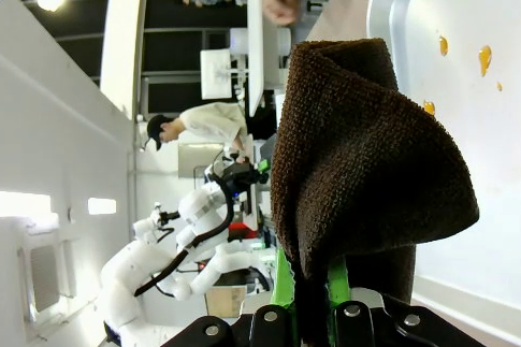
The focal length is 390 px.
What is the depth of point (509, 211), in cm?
27.0
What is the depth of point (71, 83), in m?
3.388
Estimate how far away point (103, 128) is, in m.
4.365
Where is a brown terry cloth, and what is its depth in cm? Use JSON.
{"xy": [372, 178], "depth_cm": 11.2}
